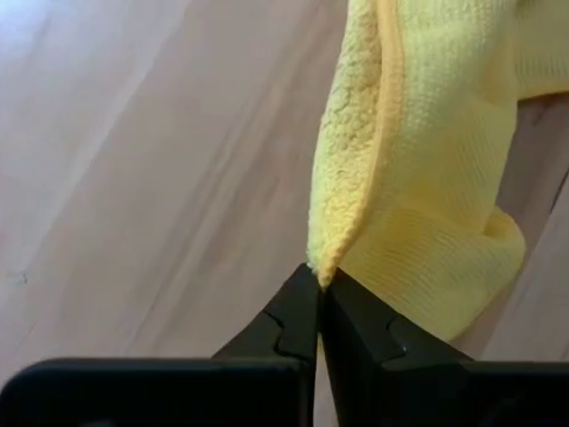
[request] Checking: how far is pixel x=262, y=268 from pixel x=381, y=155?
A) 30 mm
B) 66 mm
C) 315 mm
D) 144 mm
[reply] B
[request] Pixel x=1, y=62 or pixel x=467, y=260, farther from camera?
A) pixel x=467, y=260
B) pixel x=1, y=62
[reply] B
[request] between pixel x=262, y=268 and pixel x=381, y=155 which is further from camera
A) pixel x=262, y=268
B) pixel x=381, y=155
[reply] A
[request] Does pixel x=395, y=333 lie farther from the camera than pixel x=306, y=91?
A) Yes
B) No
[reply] B
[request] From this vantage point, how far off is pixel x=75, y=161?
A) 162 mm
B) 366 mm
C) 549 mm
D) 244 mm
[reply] A
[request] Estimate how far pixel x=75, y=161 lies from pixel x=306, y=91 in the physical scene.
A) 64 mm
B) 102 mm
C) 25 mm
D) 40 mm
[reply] B
